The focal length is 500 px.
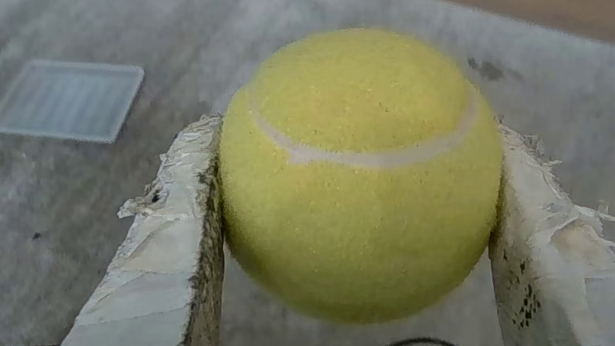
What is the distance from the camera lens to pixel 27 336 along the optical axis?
0.765 meters

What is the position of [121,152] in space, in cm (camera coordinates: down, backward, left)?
(-3.7, -93.1, 34.5)

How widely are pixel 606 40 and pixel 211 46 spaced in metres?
0.792

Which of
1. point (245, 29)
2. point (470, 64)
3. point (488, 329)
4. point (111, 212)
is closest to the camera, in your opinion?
point (488, 329)

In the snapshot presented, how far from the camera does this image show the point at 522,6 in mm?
1041

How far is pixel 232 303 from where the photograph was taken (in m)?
0.756

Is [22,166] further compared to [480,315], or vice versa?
[22,166]

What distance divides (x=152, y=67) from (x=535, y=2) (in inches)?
31.97

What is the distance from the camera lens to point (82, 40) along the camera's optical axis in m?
1.106

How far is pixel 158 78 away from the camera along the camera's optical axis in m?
1.022

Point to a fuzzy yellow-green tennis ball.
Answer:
(359,193)

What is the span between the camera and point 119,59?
1063 millimetres

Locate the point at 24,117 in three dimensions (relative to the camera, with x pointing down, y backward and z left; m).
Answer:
(-0.109, -0.999, 0.564)

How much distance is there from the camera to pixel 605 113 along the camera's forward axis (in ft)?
2.900

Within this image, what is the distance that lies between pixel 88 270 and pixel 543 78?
0.870 metres

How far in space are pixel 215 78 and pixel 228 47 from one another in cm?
9.1

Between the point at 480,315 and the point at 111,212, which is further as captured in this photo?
the point at 111,212

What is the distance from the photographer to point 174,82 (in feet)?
3.321
